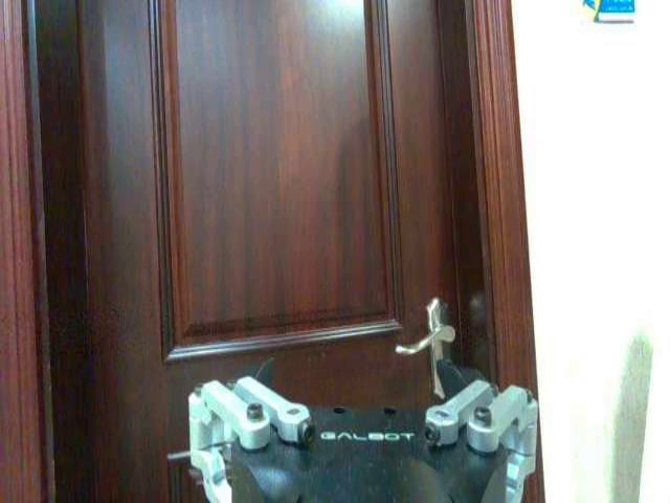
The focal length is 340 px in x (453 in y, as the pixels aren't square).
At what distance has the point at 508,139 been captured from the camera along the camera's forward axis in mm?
578

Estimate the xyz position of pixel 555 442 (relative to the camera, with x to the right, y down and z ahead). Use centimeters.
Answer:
(37.1, 24.6, 58.7)

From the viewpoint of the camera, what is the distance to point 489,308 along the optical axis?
1.895ft

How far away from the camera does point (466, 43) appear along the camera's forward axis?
2.004 feet

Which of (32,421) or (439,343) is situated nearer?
(32,421)

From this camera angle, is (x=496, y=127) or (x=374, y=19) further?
(x=374, y=19)

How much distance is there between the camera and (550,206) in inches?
23.88

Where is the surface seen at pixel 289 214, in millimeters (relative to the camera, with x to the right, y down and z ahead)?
(-95, -54, 629)

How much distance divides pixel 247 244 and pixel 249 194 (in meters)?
0.069

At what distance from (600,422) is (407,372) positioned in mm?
340

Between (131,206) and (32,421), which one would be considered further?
(131,206)

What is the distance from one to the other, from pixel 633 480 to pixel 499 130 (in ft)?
1.720

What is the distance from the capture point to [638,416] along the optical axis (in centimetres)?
61.5

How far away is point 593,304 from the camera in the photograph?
0.611 metres

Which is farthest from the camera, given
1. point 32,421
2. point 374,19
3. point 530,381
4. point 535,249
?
point 374,19

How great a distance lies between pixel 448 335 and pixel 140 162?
591mm

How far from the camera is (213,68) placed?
621 mm

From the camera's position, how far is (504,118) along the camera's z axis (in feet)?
1.902

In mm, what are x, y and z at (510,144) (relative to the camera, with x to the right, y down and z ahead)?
(287, -139, 577)

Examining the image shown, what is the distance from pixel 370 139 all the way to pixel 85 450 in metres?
0.617

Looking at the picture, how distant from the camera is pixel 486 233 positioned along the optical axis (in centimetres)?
58.2

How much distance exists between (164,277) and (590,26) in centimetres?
84.9

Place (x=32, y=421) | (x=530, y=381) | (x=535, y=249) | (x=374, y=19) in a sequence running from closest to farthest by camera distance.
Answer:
(x=32, y=421) → (x=530, y=381) → (x=535, y=249) → (x=374, y=19)
